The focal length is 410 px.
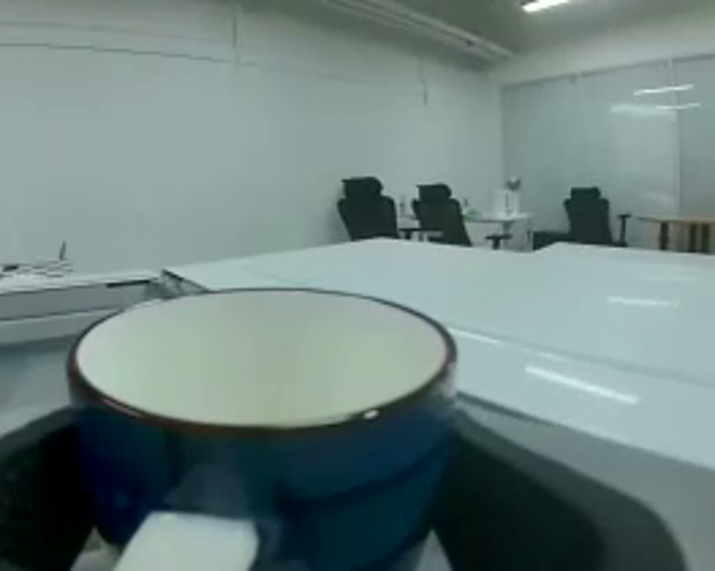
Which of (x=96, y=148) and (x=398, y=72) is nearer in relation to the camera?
(x=96, y=148)

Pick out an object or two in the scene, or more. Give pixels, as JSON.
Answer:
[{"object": "cup", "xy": [273, 450]}]

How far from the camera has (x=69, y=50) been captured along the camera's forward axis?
212.7 cm

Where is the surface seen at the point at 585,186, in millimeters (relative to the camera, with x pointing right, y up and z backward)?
(2951, 1150, -5006)

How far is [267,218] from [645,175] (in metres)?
4.367

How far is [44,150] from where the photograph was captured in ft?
7.248

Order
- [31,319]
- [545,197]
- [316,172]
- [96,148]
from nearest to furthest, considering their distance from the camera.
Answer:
[31,319] → [96,148] → [316,172] → [545,197]

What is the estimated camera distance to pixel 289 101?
3.489 metres

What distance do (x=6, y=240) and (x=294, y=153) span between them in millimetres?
2552

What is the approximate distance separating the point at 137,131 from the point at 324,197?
6.292 feet

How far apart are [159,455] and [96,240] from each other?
10.346 ft

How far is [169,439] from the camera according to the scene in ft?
0.310

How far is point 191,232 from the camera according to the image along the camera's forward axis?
312.3cm

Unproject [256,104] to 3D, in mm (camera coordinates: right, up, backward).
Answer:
(-849, 1579, -3270)

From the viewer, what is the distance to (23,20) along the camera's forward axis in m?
1.842

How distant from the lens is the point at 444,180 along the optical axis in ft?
17.032

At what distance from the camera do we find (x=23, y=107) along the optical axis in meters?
2.027

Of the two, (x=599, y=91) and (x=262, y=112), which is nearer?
(x=262, y=112)
